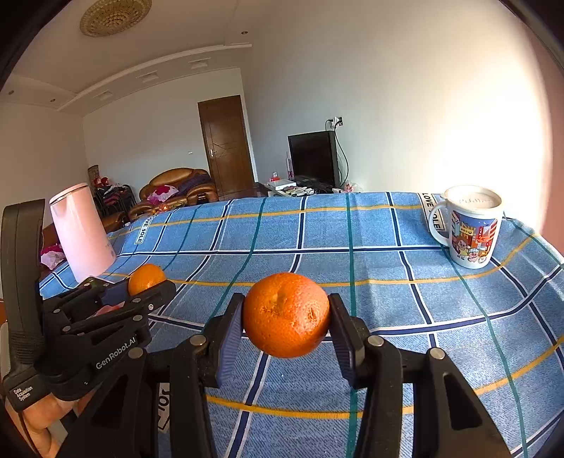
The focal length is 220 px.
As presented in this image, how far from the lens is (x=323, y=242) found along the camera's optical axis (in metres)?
0.329

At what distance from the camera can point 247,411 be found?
0.415ft

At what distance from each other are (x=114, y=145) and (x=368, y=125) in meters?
4.392

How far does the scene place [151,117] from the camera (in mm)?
3070

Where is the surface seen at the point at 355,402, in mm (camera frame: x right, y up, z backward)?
(52, -116, -119)

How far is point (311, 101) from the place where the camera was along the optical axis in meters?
1.704

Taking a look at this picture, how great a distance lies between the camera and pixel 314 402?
127mm

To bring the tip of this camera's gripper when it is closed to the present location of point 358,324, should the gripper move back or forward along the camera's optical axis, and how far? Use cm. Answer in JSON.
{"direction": "back", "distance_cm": 4.2}

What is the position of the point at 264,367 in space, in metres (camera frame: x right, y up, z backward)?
(-0.017, -0.108, -0.165)

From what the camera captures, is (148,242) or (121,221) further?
(121,221)

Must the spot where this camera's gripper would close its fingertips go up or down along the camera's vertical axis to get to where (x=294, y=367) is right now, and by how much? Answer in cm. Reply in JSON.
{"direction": "down", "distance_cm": 6.8}

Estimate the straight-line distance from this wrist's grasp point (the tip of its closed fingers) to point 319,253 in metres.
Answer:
0.194

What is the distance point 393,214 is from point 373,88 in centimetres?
122.1

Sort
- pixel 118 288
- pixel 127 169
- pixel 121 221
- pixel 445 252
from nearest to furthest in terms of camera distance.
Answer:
pixel 118 288, pixel 445 252, pixel 121 221, pixel 127 169

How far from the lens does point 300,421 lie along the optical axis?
11.5 centimetres

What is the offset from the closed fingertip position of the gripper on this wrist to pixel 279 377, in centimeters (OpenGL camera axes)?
(-0.6, -7.5, -2.6)

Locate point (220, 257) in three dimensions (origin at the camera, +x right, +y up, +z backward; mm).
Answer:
(-108, -24, -351)

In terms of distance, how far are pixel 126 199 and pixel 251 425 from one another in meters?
4.251

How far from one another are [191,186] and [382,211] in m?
3.477

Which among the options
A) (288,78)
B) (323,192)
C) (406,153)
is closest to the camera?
(406,153)

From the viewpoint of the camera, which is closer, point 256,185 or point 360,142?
point 360,142

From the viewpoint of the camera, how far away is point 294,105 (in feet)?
6.614

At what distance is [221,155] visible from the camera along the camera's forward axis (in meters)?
3.989

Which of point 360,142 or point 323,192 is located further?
point 323,192

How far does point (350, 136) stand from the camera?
4.681ft

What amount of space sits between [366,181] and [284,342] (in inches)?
61.16

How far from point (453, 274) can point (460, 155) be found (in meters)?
0.901
